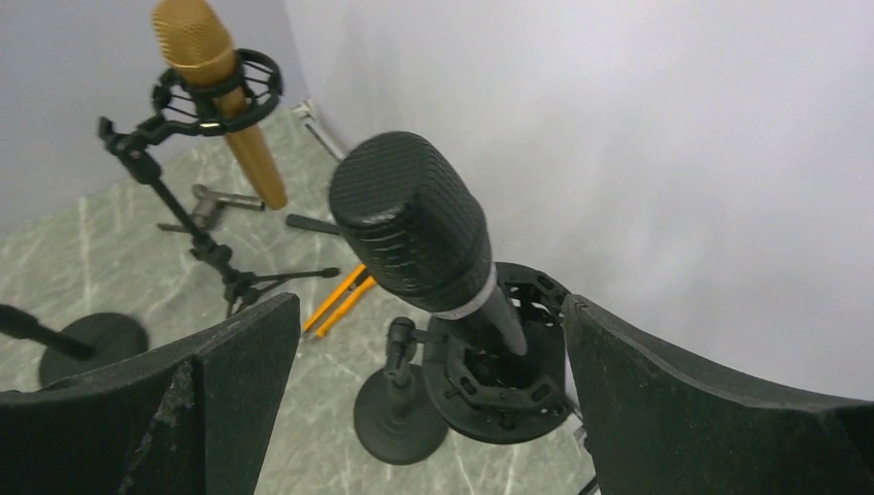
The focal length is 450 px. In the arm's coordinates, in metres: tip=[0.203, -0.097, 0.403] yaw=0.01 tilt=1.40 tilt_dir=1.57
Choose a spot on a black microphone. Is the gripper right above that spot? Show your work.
Black microphone: pixel (405, 206)
Spot straight below the gripper: (427, 302)
Offset right in the picture ≈ -0.007 m
Offset up in the picture ≈ 0.014 m
Picture right, in the arm's axes = (cos(yaw), sin(yaw)) = (cos(0.01), sin(0.01)) = (1.000, 0.010)
Picture up, in the arm's axes = (-sin(yaw), cos(yaw)) = (-0.010, 1.000)
Move = offset right · picture right + offset up · picture up = -0.007 · (1.000, 0.010) + 0.014 · (-0.010, 1.000) = (-0.007, 0.014) m
Goal = tip + move = (0.203, -0.097) + (-0.007, 0.014) = (0.196, -0.083) m
Distance to move = √((-0.007)² + 0.014²) = 0.016 m
Lined up (within 0.02 m)? 0.016 < 0.02, so yes
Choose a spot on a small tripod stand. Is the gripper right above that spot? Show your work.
Small tripod stand: pixel (126, 144)
Spot straight below the gripper: (427, 302)
Offset right in the picture ≈ -0.217 m
Offset up in the picture ≈ 0.160 m
Picture right, in the arm's axes = (cos(yaw), sin(yaw)) = (cos(0.01), sin(0.01)) = (1.000, 0.010)
Picture up, in the arm's axes = (-sin(yaw), cos(yaw)) = (-0.010, 1.000)
Move = offset right · picture right + offset up · picture up = -0.217 · (1.000, 0.010) + 0.160 · (-0.010, 1.000) = (-0.219, 0.158) m
Goal = tip + move = (0.203, -0.097) + (-0.219, 0.158) = (-0.016, 0.061) m
Distance to move = √((-0.219)² + 0.158²) = 0.270 m
Lined up (within 0.02 m)? 0.270 ≥ 0.02, so no
